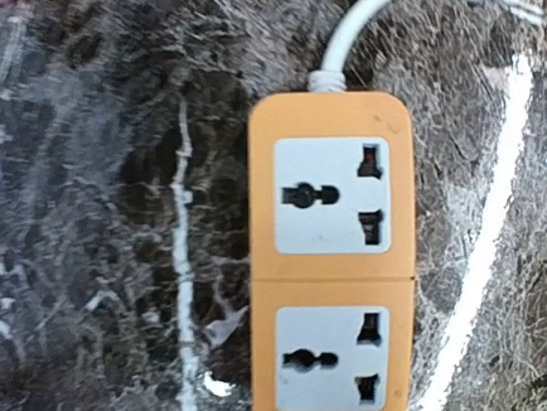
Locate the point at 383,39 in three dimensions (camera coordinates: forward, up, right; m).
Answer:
(0.155, 0.064, 0.043)

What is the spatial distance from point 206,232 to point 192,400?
68mm

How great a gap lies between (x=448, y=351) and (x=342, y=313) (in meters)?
0.06

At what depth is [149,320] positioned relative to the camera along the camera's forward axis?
0.527ft

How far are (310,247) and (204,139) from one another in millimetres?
63

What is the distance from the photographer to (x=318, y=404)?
122 mm

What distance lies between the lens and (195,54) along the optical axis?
0.531 feet

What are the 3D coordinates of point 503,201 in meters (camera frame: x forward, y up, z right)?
(0.148, 0.003, 0.087)

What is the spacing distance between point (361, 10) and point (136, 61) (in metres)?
0.09

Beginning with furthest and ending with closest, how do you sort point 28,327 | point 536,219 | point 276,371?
1. point 28,327
2. point 536,219
3. point 276,371

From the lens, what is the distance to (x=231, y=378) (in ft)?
0.51

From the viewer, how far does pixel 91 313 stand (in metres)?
0.16

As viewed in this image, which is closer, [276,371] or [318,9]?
[276,371]

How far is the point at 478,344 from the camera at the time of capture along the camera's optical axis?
147mm

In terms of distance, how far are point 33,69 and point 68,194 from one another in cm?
6.3

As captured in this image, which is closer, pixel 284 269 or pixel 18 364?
pixel 284 269

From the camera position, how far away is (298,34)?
0.16m

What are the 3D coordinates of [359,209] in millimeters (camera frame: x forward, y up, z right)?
(124, -1, 25)

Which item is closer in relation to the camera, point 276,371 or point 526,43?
point 276,371

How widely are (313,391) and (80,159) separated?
127mm

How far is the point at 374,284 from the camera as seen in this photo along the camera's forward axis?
123 mm

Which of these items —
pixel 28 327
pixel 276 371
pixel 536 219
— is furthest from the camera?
pixel 28 327

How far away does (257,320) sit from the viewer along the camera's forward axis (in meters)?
0.13
